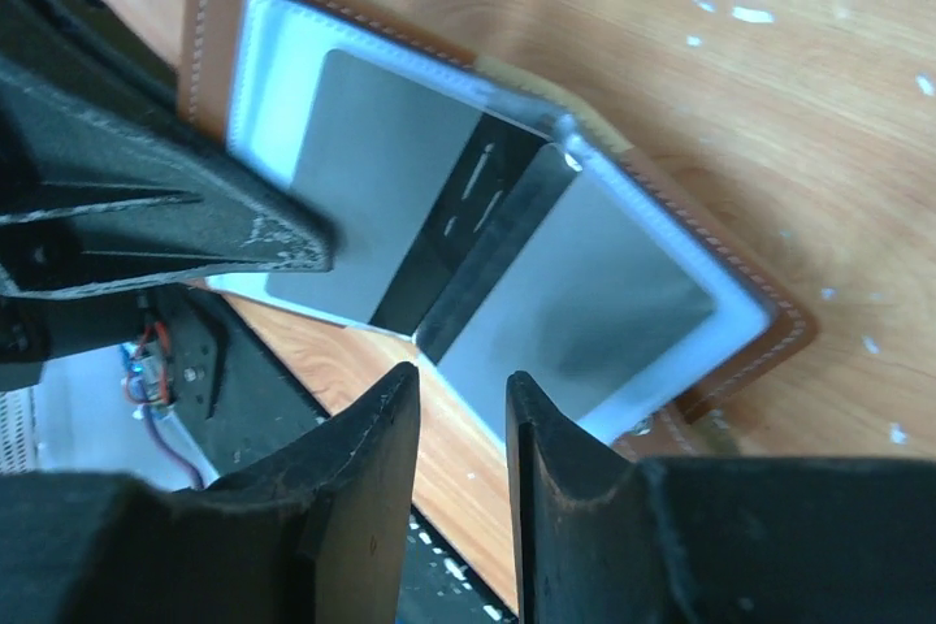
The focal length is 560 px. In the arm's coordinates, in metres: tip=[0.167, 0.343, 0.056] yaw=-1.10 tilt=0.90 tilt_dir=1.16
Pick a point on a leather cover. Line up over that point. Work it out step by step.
Leather cover: at (199, 55)
Where the gripper would land: (500, 360)
Gap right in the image ~ -0.031 m
Gap up in the image ~ 0.078 m
Image right, in the arm's axes = (cos(yaw), sin(yaw)) = (cos(-1.10), sin(-1.10)) = (0.454, -0.891)
Image up, in the arm's axes = (-sin(yaw), cos(yaw)) = (0.891, 0.454)
Move = gap right * image right + gap up * image up = -0.031 * (0.454, -0.891) + 0.078 * (0.891, 0.454) = (0.055, 0.063) m
Target = tip + move = (0.167, 0.343) + (0.055, 0.063) = (0.222, 0.406) m
Length of the move = sqrt(0.055**2 + 0.063**2) = 0.084 m
Lined up already (within 0.02 m)? 0.084 >= 0.02, so no
